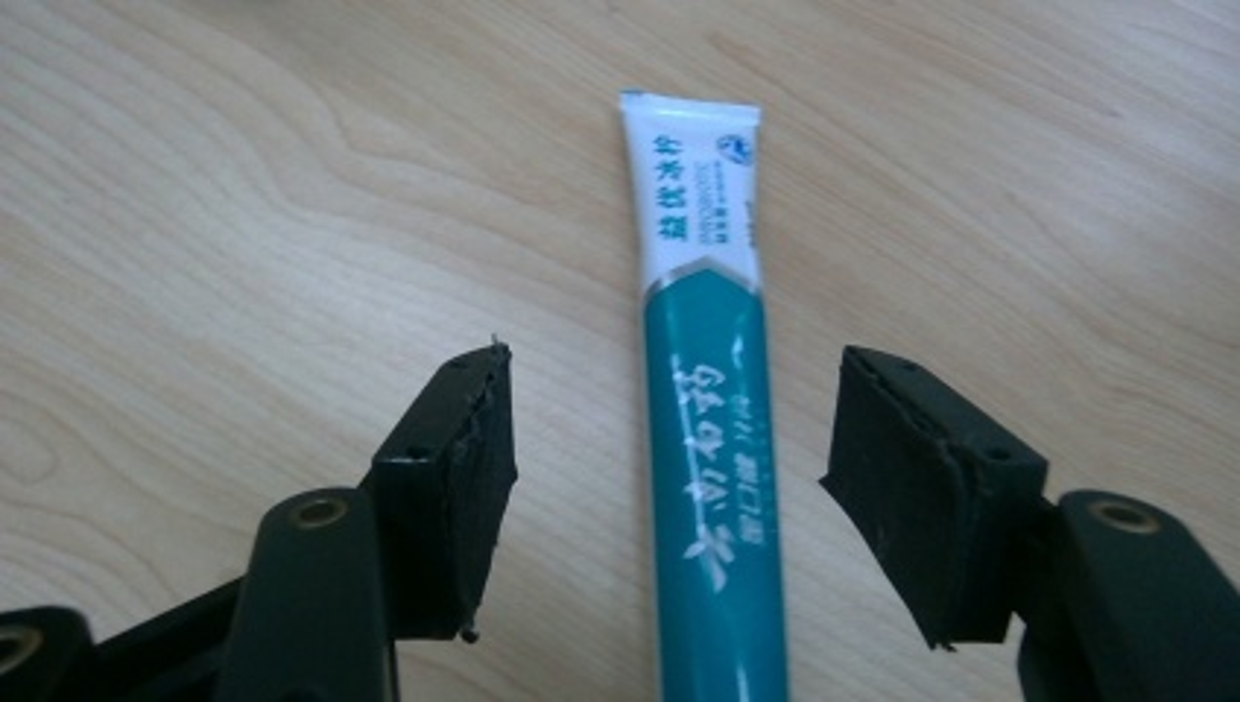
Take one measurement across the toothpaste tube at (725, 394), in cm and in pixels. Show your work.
Actual size ≈ 3.0 cm
Endpoints: (650, 398), (767, 393)
Size in the image = √((767 − 650)² + (398 − 393)²) = 117 px
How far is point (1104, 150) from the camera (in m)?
0.225
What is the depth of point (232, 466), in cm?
16.5
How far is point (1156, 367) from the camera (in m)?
0.199
